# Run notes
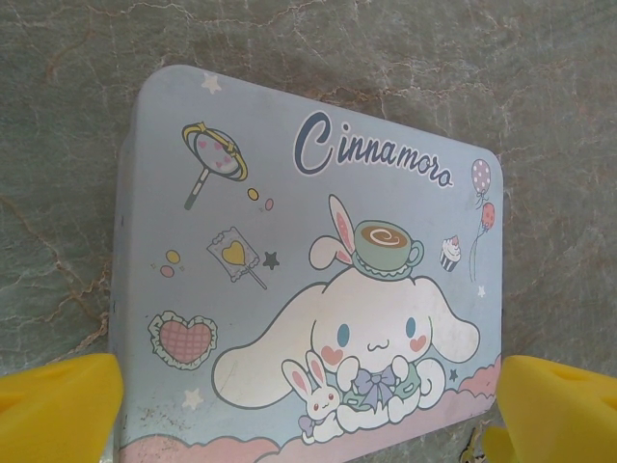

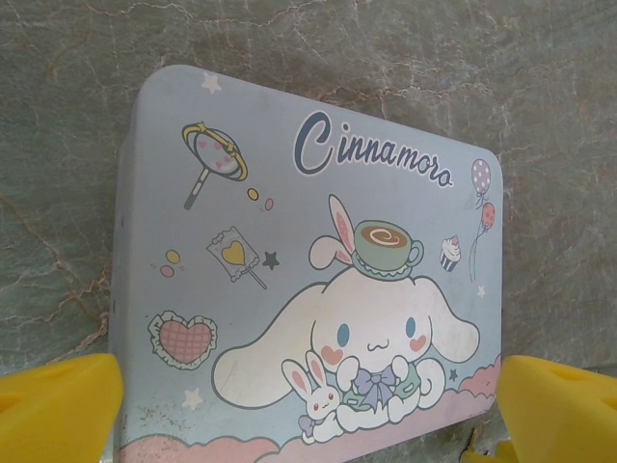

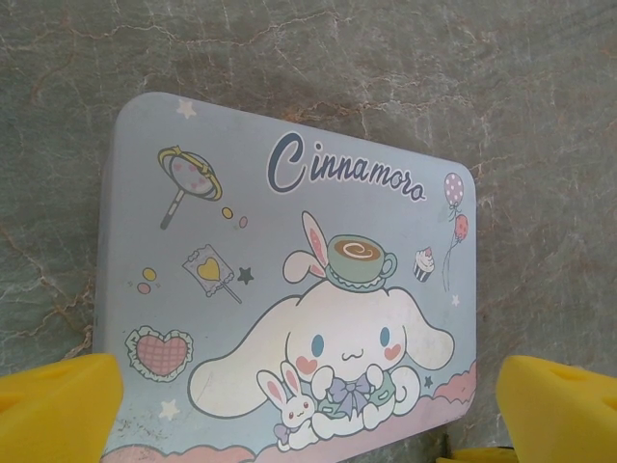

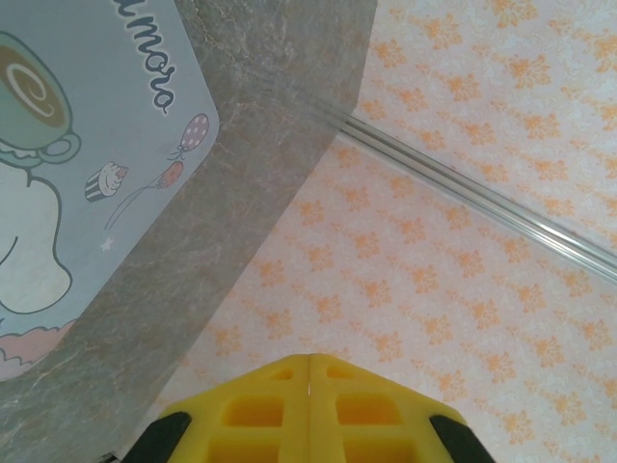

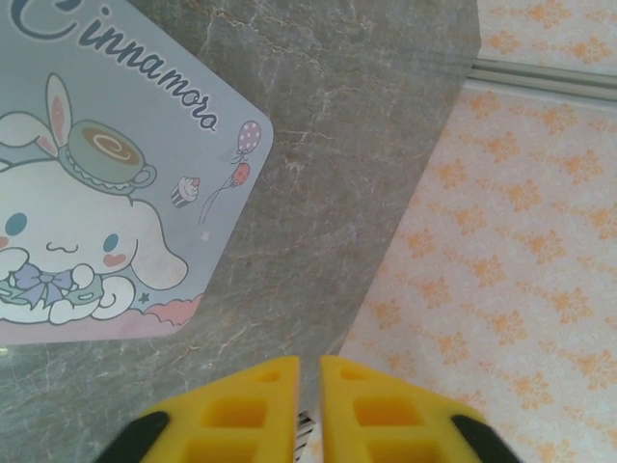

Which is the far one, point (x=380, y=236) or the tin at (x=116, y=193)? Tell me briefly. Point (x=380, y=236) is the farther one.
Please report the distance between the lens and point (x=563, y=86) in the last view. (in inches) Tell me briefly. 24.5 in.
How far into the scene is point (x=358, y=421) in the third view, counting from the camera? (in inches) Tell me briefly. Somewhere near 5.9 in.
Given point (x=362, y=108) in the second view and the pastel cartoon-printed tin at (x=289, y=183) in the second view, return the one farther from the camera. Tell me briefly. Probably point (x=362, y=108) in the second view.
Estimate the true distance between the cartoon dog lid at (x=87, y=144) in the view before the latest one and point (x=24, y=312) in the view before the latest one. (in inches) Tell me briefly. Around 2.4 in, point to point.
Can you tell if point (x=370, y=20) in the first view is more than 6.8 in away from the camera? Yes.
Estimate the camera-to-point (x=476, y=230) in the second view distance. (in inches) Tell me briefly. Depth: 7.1 in.
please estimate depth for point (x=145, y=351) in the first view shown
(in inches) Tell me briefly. Point (x=145, y=351) in the first view shown sits about 4.0 in away.
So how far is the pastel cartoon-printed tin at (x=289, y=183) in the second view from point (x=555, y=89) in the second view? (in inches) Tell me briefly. 15.3 in or so.
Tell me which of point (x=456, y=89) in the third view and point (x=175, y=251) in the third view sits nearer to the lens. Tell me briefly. Point (x=175, y=251) in the third view, by the look of it.
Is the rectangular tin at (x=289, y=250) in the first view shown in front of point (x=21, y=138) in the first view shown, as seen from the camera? Yes.
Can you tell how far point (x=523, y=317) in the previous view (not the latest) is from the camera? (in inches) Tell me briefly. 26.8 in from the camera.
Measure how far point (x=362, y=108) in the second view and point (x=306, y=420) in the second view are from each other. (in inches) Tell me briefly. It's about 7.4 in.
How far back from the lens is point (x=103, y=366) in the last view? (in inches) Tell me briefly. Maybe 10.6 in.
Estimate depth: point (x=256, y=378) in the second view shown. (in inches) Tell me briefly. 4.7 in from the camera.
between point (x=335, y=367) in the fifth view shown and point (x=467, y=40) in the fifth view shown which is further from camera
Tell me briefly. That's point (x=467, y=40) in the fifth view shown.
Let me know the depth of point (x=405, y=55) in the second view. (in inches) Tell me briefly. Somewhere near 10.5 in.
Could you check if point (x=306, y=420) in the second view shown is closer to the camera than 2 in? No.
